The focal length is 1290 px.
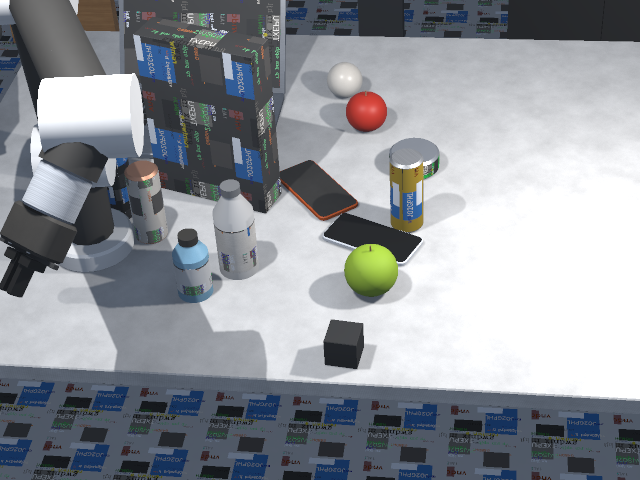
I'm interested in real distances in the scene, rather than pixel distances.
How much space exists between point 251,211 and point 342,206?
22.2cm

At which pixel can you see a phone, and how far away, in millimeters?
[317,190], 2157 millimeters

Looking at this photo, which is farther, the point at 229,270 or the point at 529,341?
the point at 229,270

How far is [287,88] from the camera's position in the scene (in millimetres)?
2422

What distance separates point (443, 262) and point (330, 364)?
282 millimetres

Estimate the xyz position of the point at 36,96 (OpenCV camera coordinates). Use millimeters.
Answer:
(-405, -205, 1842)

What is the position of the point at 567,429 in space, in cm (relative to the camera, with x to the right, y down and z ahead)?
(51.3, 39.2, 266.8)

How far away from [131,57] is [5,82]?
1548 millimetres

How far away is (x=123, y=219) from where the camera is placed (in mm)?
2079

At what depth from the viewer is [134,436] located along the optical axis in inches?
106.88

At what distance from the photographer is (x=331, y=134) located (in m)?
2.297

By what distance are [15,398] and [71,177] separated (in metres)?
1.406

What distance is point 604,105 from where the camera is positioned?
232.4 cm

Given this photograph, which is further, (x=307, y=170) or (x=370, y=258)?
(x=307, y=170)

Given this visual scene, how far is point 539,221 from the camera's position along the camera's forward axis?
6.811ft

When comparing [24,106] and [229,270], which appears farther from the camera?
[24,106]

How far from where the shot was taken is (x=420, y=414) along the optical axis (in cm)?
272.1

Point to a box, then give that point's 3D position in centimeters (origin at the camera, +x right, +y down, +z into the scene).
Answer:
[209,110], at (-17.5, -20.5, 204.1)

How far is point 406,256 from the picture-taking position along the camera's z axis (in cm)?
201.3
